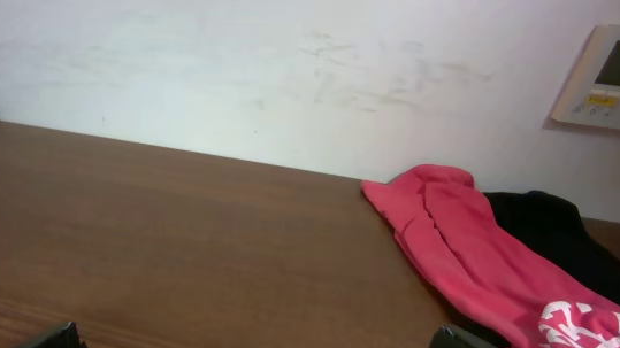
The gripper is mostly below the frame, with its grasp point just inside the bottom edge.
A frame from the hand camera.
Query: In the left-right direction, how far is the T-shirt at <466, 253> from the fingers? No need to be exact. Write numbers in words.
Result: right by twenty-five centimetres
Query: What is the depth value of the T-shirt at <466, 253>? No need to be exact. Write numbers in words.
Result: forty-four centimetres
